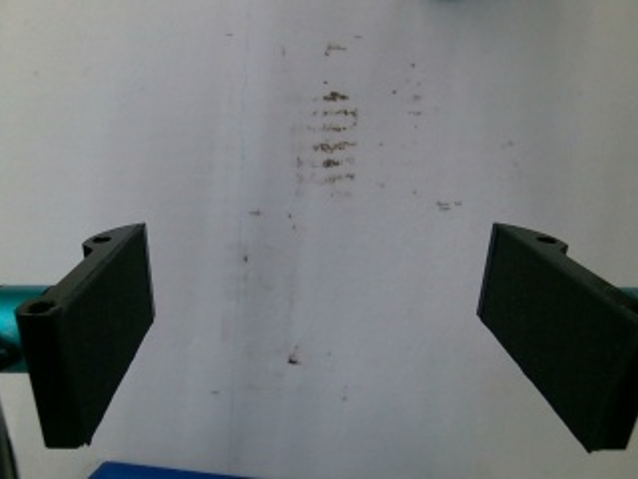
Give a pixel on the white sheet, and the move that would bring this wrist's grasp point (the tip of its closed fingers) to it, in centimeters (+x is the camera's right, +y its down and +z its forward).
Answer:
(154, 120), offset (-11.4, -9.1, 17.9)

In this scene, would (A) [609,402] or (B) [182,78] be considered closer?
(A) [609,402]

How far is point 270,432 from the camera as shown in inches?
11.69

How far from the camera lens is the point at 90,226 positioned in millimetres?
293

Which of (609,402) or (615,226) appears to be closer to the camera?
(609,402)

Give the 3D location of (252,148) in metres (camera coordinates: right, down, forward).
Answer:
(-0.047, -0.062, 0.295)

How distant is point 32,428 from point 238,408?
0.491 ft

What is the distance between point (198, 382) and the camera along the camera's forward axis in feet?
0.968

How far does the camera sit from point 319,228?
0.972 feet

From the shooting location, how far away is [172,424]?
0.295 metres

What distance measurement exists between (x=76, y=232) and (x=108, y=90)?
4.05 inches

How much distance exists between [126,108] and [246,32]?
0.099 m

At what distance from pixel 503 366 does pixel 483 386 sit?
1.9 centimetres

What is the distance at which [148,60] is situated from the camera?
0.292 metres

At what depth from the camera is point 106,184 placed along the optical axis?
0.293 meters

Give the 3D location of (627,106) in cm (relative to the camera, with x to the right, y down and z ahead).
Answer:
(20.0, -8.7, 30.1)

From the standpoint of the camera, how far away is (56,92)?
0.291 meters
